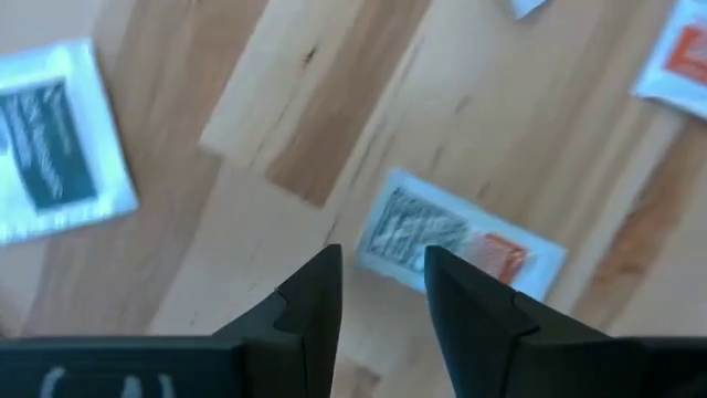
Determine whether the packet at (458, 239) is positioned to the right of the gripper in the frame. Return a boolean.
true
